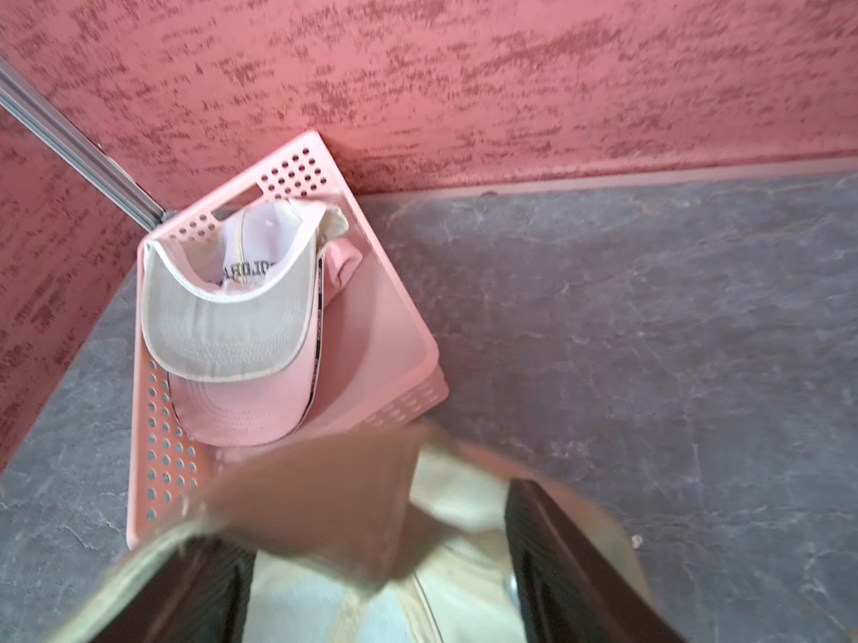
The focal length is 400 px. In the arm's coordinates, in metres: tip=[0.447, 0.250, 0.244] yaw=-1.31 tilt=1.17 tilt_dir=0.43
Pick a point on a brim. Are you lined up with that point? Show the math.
Brim: at (215, 341)
Where the gripper would land if lowered vertically: (512, 579)
Offset right in the image ≈ -0.240 m
Offset up in the image ≈ 0.180 m
Image right, in the arm's axes = (cos(yaw), sin(yaw)) = (cos(-1.31), sin(-1.31)) = (0.258, -0.966)
Image up, in the arm's axes = (-sin(yaw), cos(yaw)) = (0.966, 0.258)
Move = offset right × image right + offset up × image up = -0.240 × (0.258, -0.966) + 0.180 × (0.966, 0.258) = (0.112, 0.278) m
Target = tip + move = (0.447, 0.250) + (0.112, 0.278) = (0.559, 0.528) m
Length of the move = √(0.112² + 0.278²) = 0.300 m
Lined up (within 0.02 m)? 0.300 ≥ 0.02, so no
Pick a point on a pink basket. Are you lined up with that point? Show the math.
Pink basket: at (167, 450)
Where the gripper would land if lowered vertically: (512, 579)
Offset right in the image ≈ -0.267 m
Offset up in the image ≈ 0.087 m
Image right, in the arm's axes = (cos(yaw), sin(yaw)) = (cos(-1.31), sin(-1.31)) = (0.258, -0.966)
Image up, in the arm's axes = (-sin(yaw), cos(yaw)) = (0.966, 0.258)
Move = offset right × image right + offset up × image up = -0.267 × (0.258, -0.966) + 0.087 × (0.966, 0.258) = (0.015, 0.280) m
Target = tip + move = (0.447, 0.250) + (0.015, 0.280) = (0.462, 0.530) m
Length of the move = √(0.015² + 0.280²) = 0.280 m
Lined up (within 0.02 m)? 0.280 ≥ 0.02, so no
